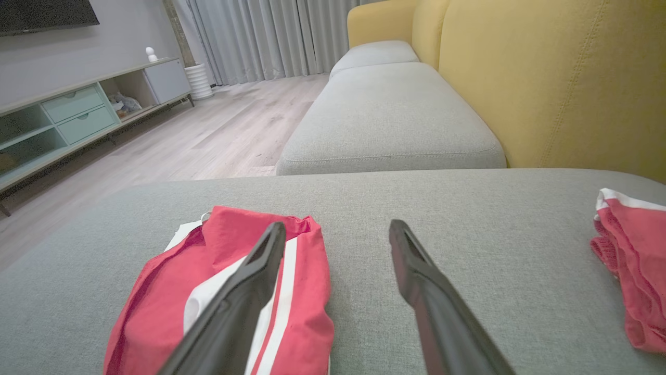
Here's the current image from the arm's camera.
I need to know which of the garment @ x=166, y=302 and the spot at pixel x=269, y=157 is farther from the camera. spot at pixel x=269, y=157
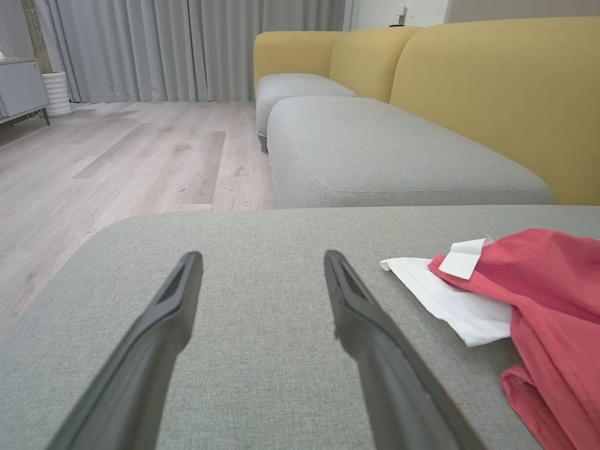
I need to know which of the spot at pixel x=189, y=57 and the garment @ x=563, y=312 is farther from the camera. spot at pixel x=189, y=57
